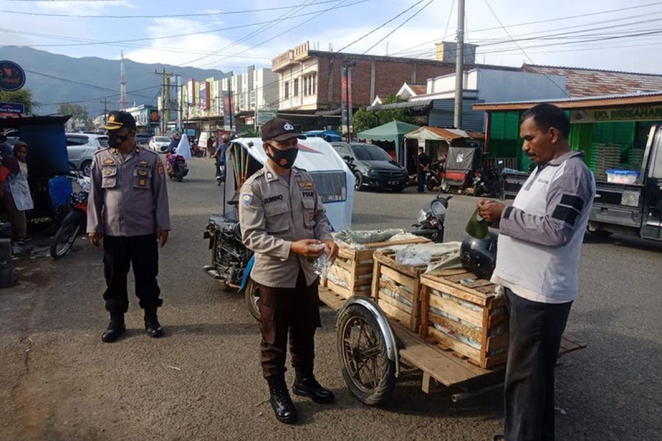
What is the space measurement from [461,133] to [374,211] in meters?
8.13

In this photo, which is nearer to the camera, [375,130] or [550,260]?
[550,260]

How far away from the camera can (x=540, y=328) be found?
252 cm

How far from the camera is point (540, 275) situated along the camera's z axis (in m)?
2.49

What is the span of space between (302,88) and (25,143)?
3468 cm

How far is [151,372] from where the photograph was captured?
3973mm

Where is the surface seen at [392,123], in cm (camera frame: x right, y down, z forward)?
(273, -429, 2264)

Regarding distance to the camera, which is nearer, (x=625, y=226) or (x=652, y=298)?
(x=652, y=298)

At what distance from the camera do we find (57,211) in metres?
9.55

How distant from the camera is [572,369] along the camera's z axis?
4.13 metres

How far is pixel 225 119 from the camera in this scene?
47594 millimetres

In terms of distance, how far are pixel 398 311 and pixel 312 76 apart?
3915 centimetres

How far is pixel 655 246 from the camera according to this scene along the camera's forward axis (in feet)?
30.6

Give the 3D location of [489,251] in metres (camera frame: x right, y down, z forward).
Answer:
(1.02, 0.20, 3.30)

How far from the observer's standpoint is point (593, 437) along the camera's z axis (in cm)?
316

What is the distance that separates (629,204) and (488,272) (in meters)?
6.42

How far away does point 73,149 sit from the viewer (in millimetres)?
23141

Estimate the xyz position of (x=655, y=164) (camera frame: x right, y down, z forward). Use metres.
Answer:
(5.13, -0.88, 8.07)

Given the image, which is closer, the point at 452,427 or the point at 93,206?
the point at 452,427

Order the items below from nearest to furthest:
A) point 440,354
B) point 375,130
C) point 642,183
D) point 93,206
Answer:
1. point 440,354
2. point 93,206
3. point 642,183
4. point 375,130

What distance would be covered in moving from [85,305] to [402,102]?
2390 cm

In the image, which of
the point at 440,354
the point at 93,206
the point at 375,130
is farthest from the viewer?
the point at 375,130

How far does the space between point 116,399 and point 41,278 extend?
3.79 meters
